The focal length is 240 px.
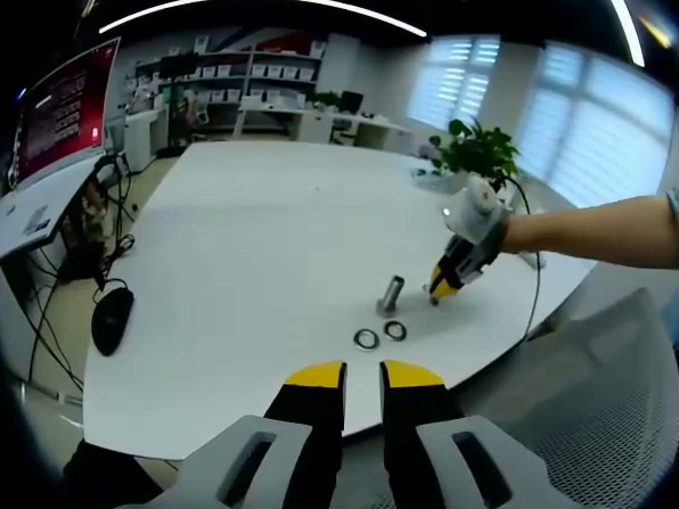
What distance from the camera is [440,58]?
9.498 ft

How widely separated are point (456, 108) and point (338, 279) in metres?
3.797

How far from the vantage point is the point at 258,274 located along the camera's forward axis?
0.375 meters

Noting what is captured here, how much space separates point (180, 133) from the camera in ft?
10.616

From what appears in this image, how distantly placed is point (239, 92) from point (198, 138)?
142.6 centimetres

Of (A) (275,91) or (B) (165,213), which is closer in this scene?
(B) (165,213)

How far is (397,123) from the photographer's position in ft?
13.663

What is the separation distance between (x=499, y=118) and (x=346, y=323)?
10.762 ft

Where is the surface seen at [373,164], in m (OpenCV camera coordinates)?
(0.143, -0.396, 1.005)

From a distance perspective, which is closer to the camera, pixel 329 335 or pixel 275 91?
pixel 329 335

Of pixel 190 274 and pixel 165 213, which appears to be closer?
pixel 190 274

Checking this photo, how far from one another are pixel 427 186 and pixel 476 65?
3275 millimetres

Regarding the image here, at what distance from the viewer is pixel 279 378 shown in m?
0.251

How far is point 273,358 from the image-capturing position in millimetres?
271

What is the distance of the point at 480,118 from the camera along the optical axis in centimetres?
248.6

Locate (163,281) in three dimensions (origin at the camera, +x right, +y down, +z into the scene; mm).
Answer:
(-290, 44, 316)

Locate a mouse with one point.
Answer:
(112, 319)

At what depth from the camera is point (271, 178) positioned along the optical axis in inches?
27.15
